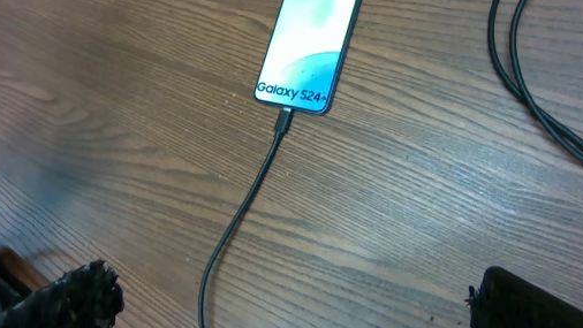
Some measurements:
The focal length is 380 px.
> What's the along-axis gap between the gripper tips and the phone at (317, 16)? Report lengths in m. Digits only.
0.290
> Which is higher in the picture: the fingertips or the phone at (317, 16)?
the phone at (317, 16)
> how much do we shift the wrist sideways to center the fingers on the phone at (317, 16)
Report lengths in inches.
0.6 right
